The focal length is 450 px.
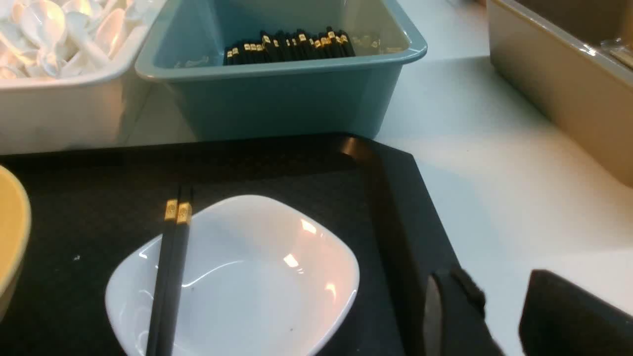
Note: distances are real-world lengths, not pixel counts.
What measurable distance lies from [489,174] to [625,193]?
9.9 cm

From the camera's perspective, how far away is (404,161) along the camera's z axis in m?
0.344

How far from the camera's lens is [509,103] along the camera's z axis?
45.4cm

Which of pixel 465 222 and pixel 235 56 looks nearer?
pixel 465 222

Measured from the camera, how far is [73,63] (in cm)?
35.0

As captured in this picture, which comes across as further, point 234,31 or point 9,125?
point 234,31

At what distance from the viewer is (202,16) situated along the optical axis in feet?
1.667

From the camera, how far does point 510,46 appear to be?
0.445 meters

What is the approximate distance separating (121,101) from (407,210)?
0.782 ft

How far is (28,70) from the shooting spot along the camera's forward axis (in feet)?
1.140

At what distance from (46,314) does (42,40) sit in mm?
223

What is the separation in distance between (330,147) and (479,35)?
0.328 m

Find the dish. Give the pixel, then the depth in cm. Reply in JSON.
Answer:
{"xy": [257, 281], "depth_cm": 28.0}

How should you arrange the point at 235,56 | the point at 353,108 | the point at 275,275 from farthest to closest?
the point at 235,56, the point at 353,108, the point at 275,275

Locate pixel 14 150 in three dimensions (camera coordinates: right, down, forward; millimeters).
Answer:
(-260, -27, 387)

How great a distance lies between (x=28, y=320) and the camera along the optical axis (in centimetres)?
26.6

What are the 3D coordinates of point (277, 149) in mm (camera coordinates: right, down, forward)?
(-35, -29, 392)

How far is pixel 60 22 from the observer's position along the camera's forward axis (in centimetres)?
37.7

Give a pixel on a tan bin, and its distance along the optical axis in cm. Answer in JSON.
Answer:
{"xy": [558, 83], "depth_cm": 38.4}
